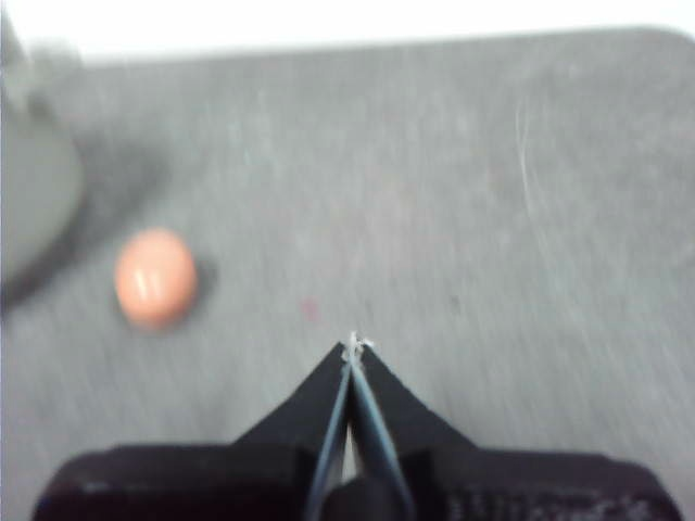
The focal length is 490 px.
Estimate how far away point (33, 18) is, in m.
0.683
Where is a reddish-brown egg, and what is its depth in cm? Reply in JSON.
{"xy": [155, 279], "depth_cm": 27.8}
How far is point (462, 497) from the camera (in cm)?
5.3
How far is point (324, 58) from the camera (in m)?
0.639
